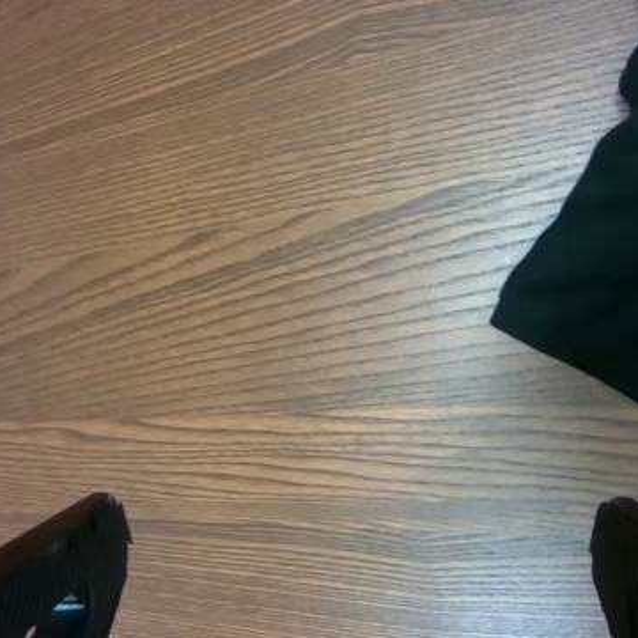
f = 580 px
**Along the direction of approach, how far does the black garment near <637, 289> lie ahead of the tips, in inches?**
7.1 inches

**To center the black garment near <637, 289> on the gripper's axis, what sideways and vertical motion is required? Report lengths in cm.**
right by 13.0 centimetres, down by 2.9 centimetres

